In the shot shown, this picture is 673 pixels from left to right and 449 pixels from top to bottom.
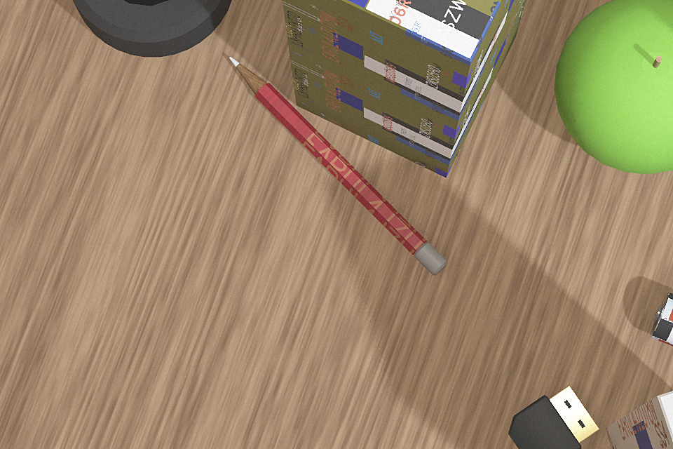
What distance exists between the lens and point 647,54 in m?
0.908

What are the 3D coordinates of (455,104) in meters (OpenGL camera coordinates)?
(0.044, 0.044, -0.827)

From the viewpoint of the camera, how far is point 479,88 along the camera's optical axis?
0.887 metres

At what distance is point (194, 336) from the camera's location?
3.156 feet

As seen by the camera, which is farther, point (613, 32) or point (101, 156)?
point (101, 156)

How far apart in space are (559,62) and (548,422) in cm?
15.2

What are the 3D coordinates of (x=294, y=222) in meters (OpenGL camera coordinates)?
(-0.019, 0.001, -0.970)

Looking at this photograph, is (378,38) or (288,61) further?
(288,61)

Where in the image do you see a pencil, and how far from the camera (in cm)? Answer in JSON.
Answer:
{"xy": [343, 171], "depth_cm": 96.4}

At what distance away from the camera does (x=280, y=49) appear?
98.2 centimetres

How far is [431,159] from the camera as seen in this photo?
94.8cm

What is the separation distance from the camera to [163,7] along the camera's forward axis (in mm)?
949

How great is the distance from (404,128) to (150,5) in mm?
126

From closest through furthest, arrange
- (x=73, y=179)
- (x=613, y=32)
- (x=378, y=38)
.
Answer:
(x=378, y=38)
(x=613, y=32)
(x=73, y=179)

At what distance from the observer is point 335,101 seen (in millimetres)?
927

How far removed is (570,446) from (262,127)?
7.60 inches

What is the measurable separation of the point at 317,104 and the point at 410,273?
84mm

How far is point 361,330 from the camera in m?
0.962
